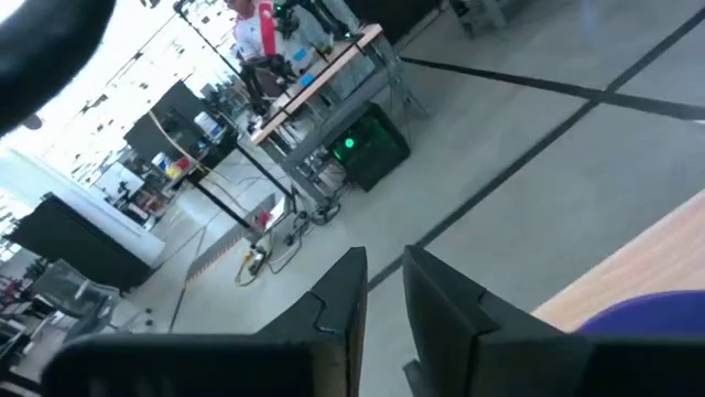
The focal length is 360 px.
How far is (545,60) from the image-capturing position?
2.451 metres

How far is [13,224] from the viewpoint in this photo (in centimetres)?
363.3

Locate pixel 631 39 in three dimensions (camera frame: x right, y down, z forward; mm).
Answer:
(1581, -932, 2015)

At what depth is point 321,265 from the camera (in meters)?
2.473

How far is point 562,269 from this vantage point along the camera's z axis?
1370 mm

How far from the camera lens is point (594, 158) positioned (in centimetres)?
163.2

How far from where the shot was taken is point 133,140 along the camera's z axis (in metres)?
2.517

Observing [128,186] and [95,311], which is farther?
[128,186]

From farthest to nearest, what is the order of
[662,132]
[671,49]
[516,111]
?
[516,111] > [671,49] > [662,132]

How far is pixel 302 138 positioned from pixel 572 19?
2178mm

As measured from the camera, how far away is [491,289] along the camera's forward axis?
59.46 inches

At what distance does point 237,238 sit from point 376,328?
2350mm

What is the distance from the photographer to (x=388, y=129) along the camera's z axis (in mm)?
2679

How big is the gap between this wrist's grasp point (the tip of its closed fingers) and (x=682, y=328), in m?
0.166

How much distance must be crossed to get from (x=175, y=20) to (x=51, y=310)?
3.045 m

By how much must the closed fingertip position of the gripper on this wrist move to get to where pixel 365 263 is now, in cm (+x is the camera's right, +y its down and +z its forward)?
(-0.7, -0.3, -1.7)

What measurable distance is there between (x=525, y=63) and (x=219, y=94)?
2470 mm

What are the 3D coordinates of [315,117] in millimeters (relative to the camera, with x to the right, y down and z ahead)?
(-303, -652, 2742)

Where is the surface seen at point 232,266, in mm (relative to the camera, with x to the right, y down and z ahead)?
(-1158, 606, 3379)

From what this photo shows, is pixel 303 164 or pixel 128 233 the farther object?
pixel 128 233

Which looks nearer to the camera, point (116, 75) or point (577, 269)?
point (577, 269)

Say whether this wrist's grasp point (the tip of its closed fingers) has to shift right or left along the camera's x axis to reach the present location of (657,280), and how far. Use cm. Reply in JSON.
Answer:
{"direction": "right", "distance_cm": 18.3}

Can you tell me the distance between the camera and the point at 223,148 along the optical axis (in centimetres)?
269.5

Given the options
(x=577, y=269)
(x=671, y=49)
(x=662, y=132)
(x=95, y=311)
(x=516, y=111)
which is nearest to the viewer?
(x=577, y=269)

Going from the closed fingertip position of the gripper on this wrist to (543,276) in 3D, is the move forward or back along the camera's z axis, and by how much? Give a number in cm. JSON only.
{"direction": "forward", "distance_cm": 129.3}

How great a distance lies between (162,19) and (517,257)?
372.2 cm

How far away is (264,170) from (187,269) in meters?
1.603
